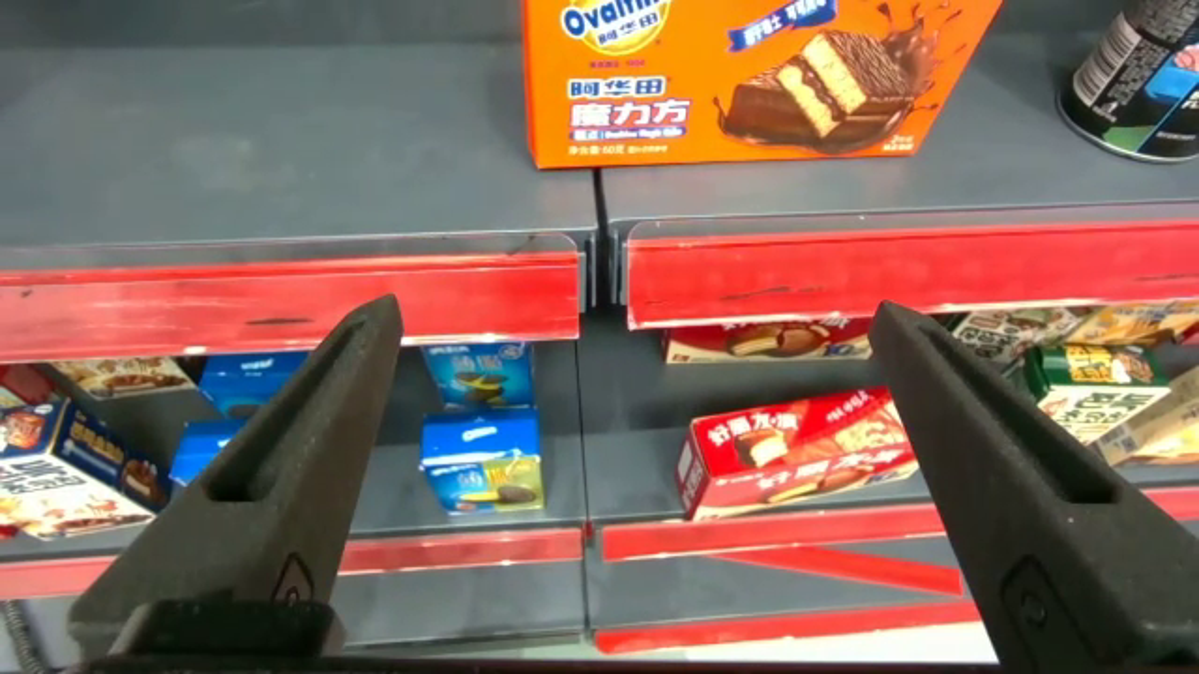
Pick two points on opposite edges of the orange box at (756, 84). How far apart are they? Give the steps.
Actual span ≈ 17.7 cm
Edges: (527, 84), (954, 84)
Apparent span = 954 - 527 = 427 px
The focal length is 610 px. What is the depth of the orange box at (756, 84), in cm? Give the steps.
Distance from the camera = focal length · actual span / apparent span = 610 · 17.7 / 427 = 25.3 cm
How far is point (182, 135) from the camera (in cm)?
29.1
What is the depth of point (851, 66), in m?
0.244
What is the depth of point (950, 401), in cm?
9.6
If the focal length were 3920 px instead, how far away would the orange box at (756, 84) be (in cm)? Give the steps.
Distance from the camera = focal length · actual span / apparent span = 3920 · 17.7 / 427 = 162.5 cm
